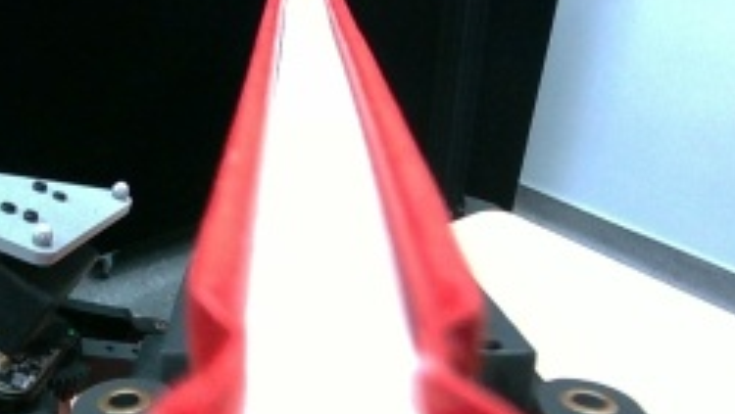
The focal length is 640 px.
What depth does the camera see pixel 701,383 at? 43.4 centimetres
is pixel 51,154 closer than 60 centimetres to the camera no
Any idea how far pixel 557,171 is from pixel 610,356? 141.4 centimetres
